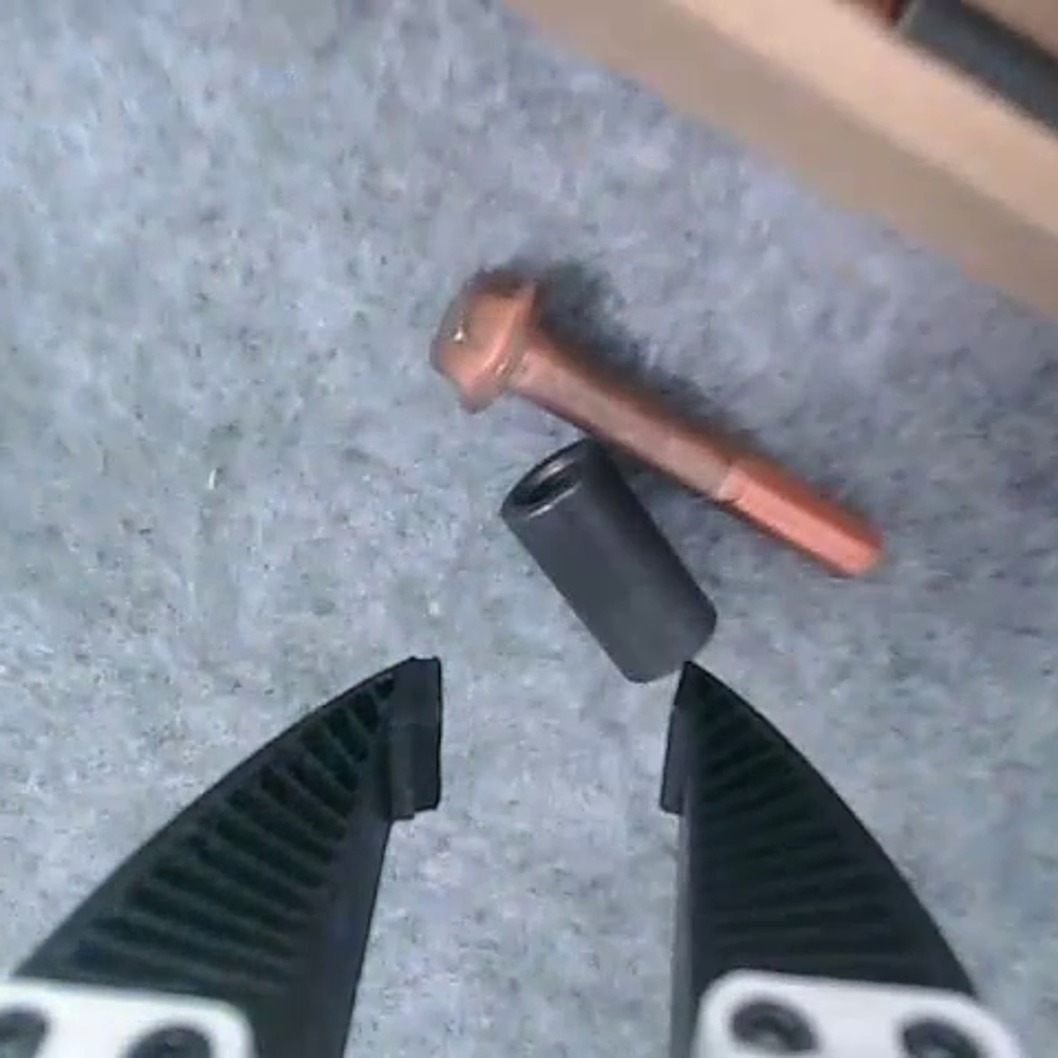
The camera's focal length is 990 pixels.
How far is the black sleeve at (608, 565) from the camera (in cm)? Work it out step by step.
True size ≈ 1.7 cm
Edges: (564, 599), (658, 529)
Size in the image = √((658 - 564)² + (599 - 529)²) = 117 px
Distance from the camera = focal length × true size / size in the image = 990 × 1.7 / 117 = 14.4 cm
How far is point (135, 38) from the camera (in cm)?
13.2
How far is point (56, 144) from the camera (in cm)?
13.6
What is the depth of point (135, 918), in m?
0.08
